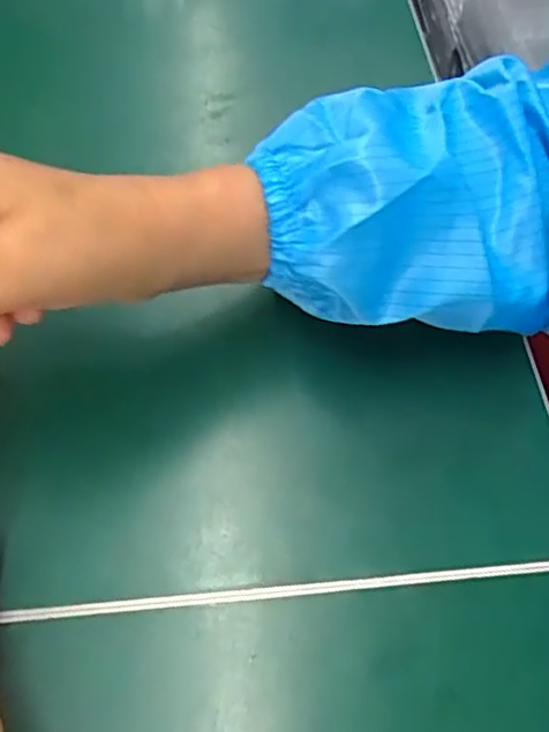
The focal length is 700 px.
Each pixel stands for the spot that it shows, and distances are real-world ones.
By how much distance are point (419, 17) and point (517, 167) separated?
0.337 meters

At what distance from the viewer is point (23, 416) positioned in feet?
1.135

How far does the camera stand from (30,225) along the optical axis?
0.231m

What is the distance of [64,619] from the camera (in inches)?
11.34

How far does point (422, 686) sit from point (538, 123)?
0.233 metres

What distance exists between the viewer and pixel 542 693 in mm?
270

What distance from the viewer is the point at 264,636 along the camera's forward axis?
28.3cm

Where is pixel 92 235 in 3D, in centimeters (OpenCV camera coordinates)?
(-6.3, -4.5, 23.9)

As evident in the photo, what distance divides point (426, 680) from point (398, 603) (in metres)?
0.027

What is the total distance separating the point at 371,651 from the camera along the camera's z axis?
280 mm

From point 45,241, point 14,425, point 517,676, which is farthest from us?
point 14,425

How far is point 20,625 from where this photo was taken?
28.8cm

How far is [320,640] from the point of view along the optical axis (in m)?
0.282

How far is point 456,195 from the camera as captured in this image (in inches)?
10.82

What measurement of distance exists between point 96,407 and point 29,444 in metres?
0.035

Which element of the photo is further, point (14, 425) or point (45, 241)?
point (14, 425)

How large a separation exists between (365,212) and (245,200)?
0.048 metres

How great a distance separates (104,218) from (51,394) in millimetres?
133

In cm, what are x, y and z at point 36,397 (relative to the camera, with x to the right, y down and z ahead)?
(-11.6, 1.4, 34.7)

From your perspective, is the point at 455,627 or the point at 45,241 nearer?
the point at 45,241

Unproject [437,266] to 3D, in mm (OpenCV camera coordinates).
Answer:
(67, -41, 285)

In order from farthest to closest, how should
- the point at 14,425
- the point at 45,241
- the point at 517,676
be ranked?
the point at 14,425 → the point at 517,676 → the point at 45,241

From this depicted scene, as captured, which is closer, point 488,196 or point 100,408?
point 488,196
